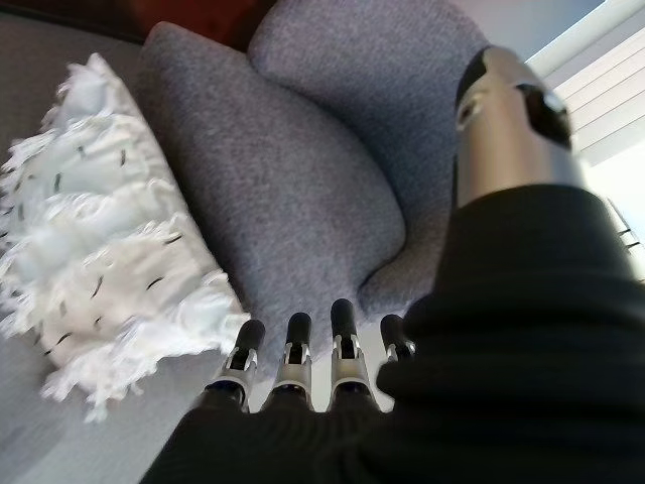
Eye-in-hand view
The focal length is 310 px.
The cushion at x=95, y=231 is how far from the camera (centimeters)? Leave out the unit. 37.9
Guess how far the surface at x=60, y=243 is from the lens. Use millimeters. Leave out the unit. 384
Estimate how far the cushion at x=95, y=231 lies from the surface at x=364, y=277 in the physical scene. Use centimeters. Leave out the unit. 42.3
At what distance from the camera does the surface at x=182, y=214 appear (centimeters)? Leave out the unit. 43.4
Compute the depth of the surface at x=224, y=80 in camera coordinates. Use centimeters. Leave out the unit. 55.4
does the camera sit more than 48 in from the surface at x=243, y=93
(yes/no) No.
